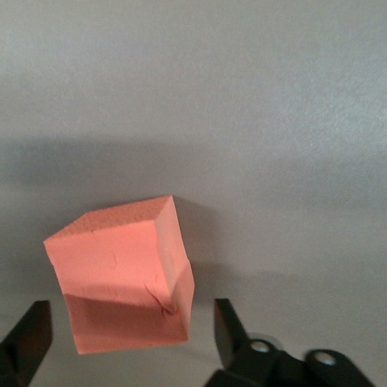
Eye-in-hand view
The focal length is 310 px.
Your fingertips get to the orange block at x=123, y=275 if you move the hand 0.1 in left, 0.9 in up and 0.6 in back.
